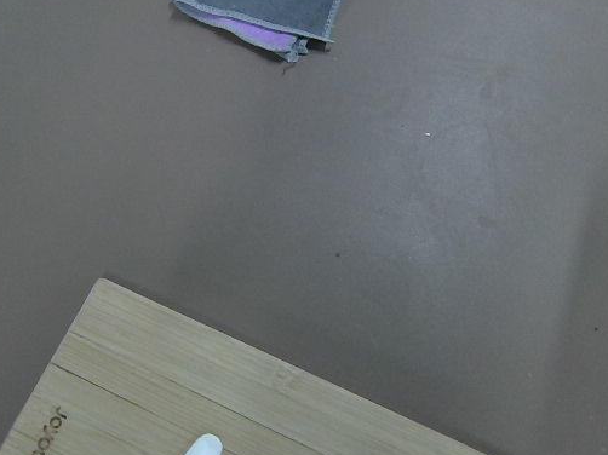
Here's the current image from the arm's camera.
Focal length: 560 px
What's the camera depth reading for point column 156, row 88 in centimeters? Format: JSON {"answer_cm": 44.4}
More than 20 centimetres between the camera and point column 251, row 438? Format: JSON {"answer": true}
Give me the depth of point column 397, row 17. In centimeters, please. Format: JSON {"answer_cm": 47.9}
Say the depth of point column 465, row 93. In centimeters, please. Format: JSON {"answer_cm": 45.7}
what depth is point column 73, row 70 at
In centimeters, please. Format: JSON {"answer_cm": 44.6}
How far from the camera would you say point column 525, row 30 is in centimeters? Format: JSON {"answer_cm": 48.0}
